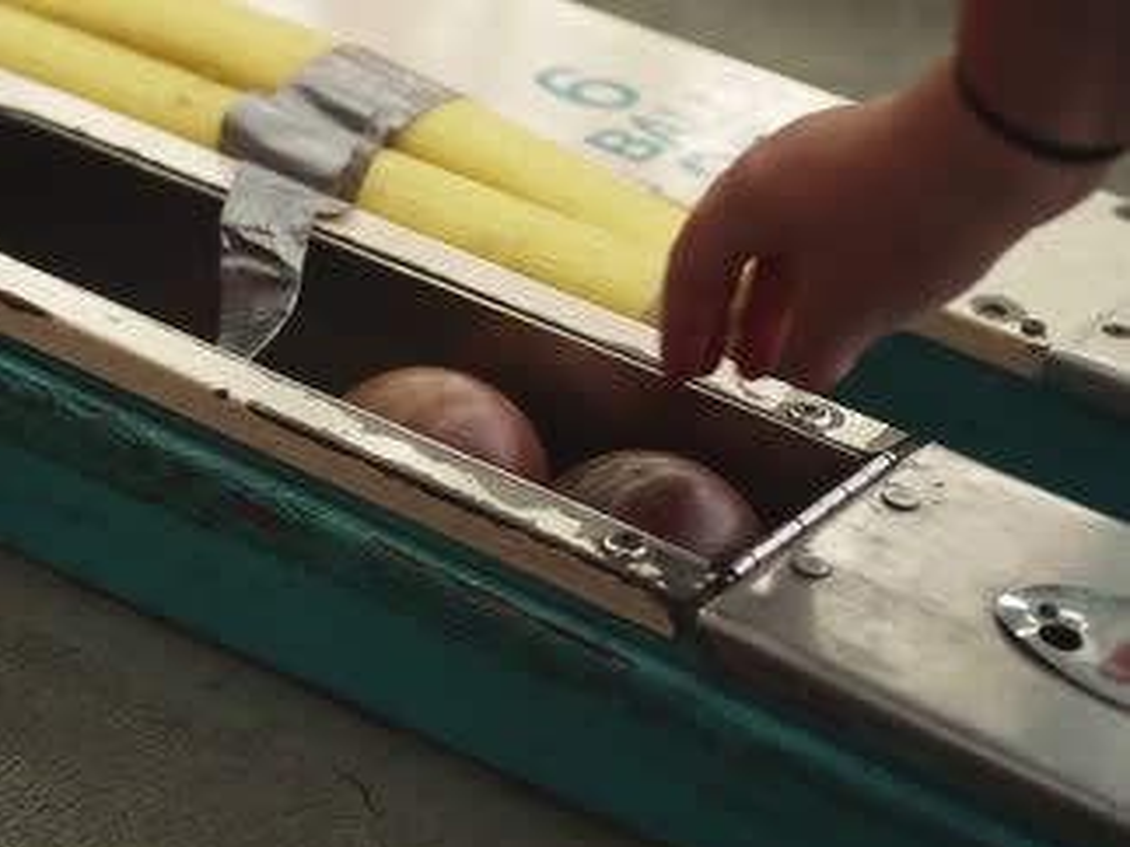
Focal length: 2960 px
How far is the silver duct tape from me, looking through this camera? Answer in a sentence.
I'd say 121 centimetres.
